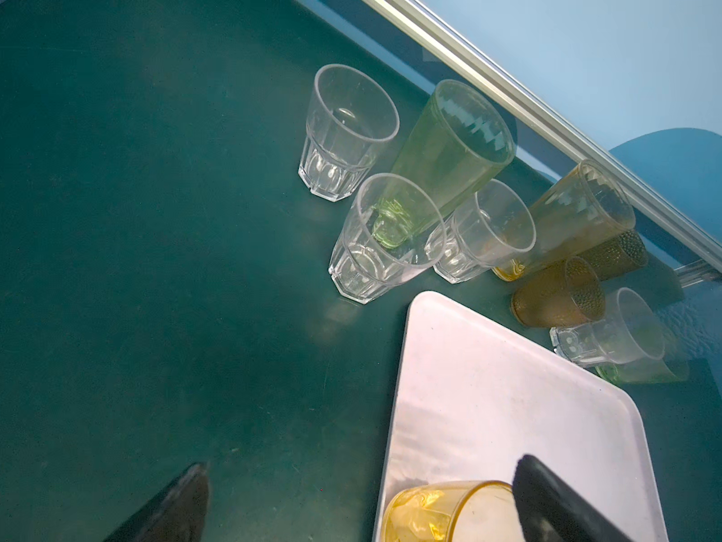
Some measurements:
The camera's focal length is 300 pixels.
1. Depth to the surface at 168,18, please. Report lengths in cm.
about 33.3 cm
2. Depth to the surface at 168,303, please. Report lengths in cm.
about 22.4 cm
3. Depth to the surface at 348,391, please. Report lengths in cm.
about 25.4 cm
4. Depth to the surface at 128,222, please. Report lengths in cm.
about 23.5 cm
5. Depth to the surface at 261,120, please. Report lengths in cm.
about 33.1 cm
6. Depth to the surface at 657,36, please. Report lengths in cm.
about 41.9 cm
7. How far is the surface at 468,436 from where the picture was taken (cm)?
about 28.5 cm
